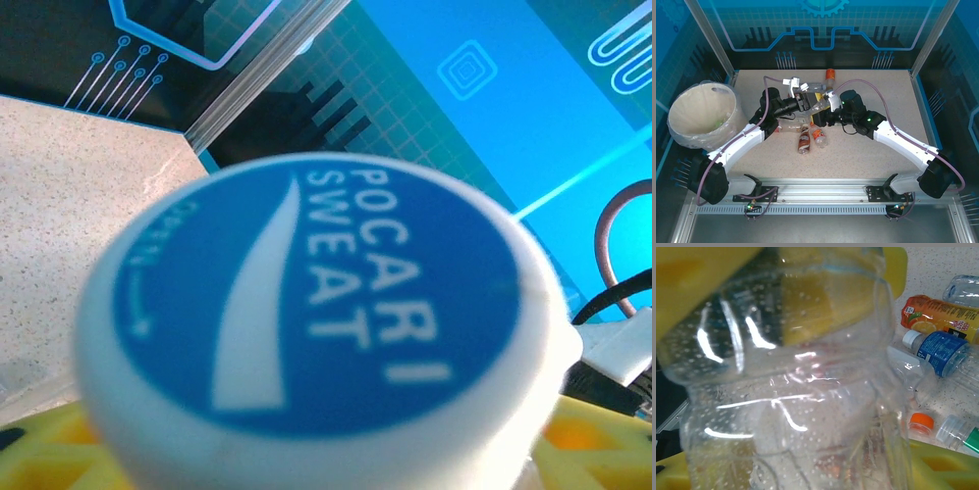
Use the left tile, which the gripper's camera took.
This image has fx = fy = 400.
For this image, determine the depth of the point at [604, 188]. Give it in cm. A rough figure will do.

Approximately 59 centimetres.

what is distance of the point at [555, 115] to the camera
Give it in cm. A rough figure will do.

60 centimetres from the camera.

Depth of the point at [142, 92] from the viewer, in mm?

I'd say 649 millimetres.

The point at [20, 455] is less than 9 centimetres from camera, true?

Yes

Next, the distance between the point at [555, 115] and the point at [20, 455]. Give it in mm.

I get 710 millimetres.

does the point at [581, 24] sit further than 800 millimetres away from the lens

No

